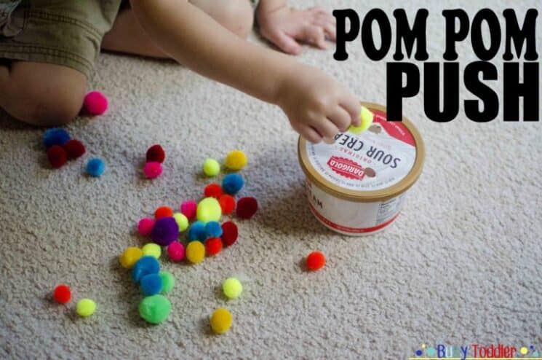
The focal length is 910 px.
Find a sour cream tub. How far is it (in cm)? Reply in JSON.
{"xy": [363, 174], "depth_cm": 81.5}
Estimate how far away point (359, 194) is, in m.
0.798
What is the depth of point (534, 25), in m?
1.042
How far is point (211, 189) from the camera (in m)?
0.878
